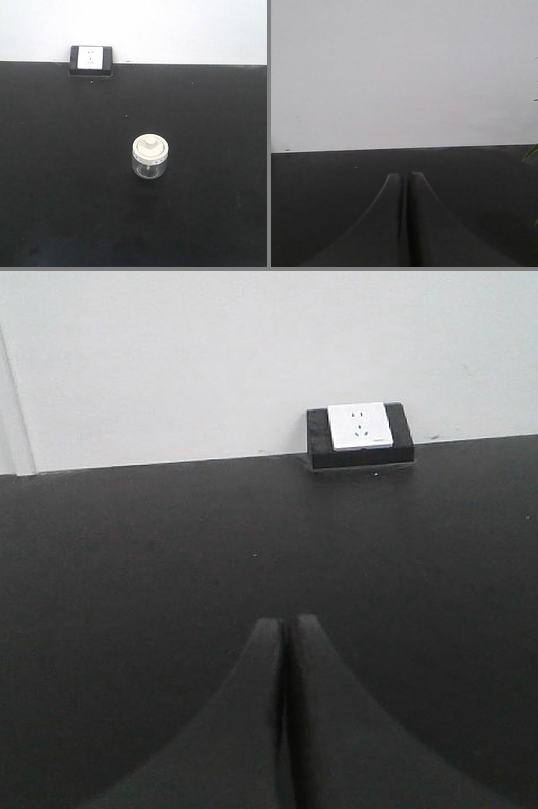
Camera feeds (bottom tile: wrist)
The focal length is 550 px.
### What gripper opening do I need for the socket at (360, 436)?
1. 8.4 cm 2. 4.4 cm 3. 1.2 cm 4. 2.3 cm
1

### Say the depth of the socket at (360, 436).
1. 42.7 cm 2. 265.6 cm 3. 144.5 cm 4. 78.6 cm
4

